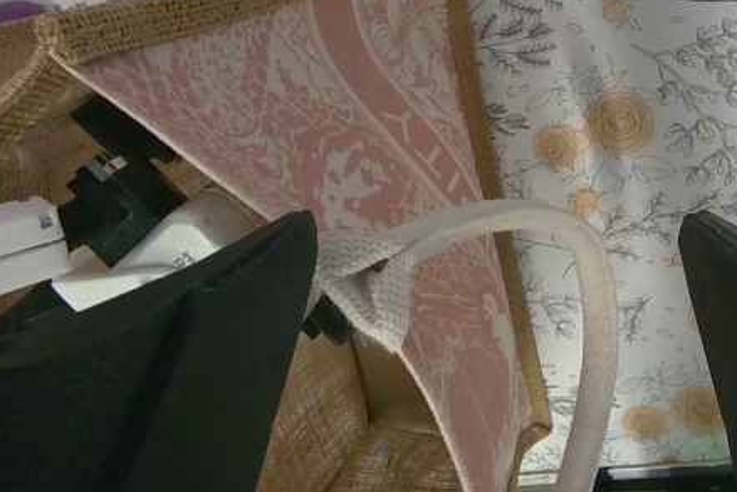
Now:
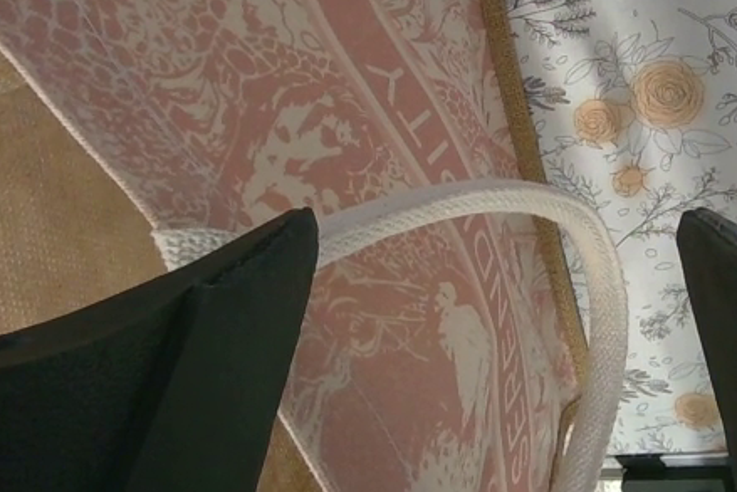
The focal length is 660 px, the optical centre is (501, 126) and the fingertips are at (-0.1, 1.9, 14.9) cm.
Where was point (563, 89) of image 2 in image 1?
[523, 116]
